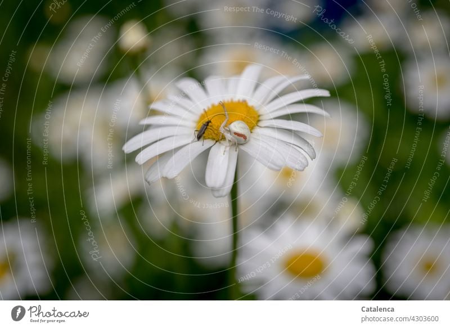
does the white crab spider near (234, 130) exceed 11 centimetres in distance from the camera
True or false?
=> true
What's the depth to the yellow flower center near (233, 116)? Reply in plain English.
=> From the lens, the yellow flower center near (233, 116) is about 17 centimetres away.
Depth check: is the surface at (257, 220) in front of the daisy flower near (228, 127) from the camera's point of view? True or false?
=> false
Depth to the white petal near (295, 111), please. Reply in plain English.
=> In this image, the depth of the white petal near (295, 111) is roughly 17 centimetres.
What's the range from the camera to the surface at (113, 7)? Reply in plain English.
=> Relative to the camera, the surface at (113, 7) sits at a depth of 20 centimetres.
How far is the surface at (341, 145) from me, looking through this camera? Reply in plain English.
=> From the lens, the surface at (341, 145) is about 21 centimetres away.
